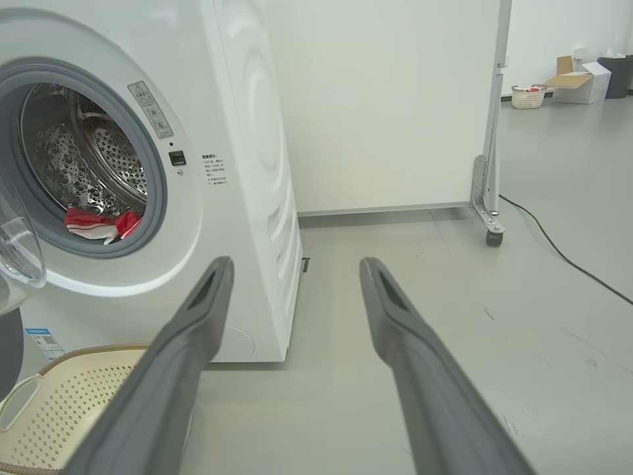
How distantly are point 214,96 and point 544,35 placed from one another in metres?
2.818

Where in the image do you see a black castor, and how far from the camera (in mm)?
[494,239], 946 mm

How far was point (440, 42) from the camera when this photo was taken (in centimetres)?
82.1

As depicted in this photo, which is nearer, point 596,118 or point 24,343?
point 24,343

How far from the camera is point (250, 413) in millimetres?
558

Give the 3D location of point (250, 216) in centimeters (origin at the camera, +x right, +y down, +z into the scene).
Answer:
(-9.6, -3.1, 46.9)

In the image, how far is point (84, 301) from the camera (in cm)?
55.9

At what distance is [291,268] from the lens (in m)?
0.781

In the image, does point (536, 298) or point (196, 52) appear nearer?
point (196, 52)

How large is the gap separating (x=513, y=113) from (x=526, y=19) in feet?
2.245

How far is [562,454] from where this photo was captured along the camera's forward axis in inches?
18.97

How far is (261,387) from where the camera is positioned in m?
0.602

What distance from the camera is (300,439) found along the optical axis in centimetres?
51.7

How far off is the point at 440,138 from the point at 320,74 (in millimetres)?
380

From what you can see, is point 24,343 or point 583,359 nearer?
point 583,359

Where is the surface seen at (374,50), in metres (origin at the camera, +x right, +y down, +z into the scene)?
(0.145, -0.475, 0.836)

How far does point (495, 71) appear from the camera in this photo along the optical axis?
85.2 cm

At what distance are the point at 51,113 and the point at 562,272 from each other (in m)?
1.167
